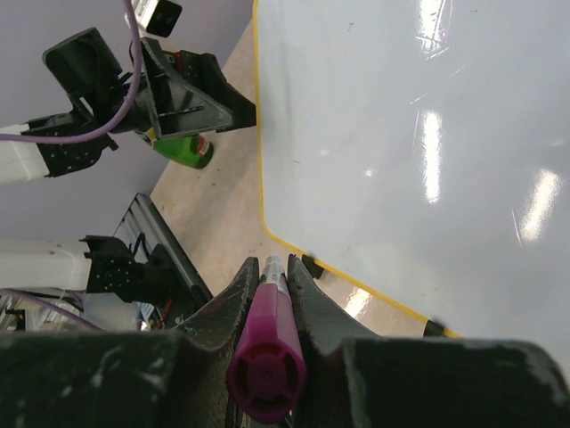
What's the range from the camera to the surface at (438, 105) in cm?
24.3

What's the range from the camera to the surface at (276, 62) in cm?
35.5

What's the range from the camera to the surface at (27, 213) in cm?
71.2

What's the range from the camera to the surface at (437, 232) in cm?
27.0

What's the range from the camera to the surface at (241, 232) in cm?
52.8

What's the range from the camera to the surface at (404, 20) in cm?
24.4

